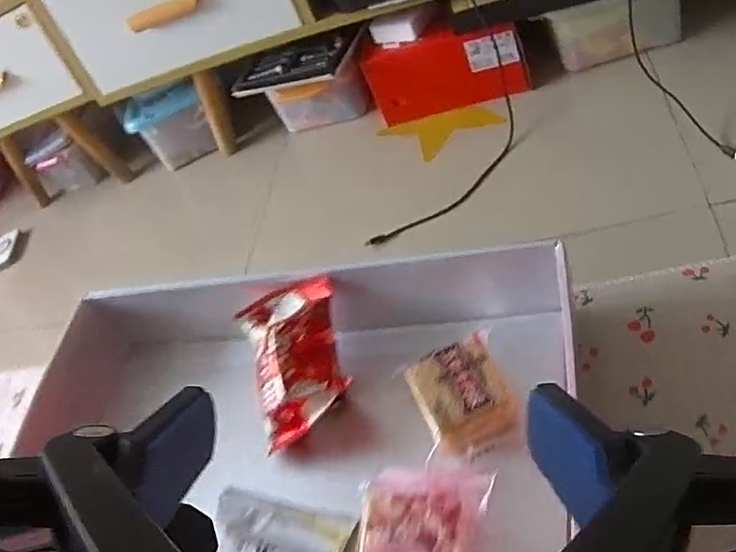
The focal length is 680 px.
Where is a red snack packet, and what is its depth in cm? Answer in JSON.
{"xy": [293, 363], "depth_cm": 28.8}
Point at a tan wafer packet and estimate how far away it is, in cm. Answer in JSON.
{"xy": [461, 389], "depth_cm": 26.1}
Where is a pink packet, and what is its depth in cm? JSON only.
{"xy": [416, 525], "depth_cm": 22.1}
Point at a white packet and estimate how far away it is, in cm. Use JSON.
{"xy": [281, 535], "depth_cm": 24.9}
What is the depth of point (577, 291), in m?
0.305
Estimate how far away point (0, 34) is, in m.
0.935
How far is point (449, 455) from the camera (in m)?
0.265
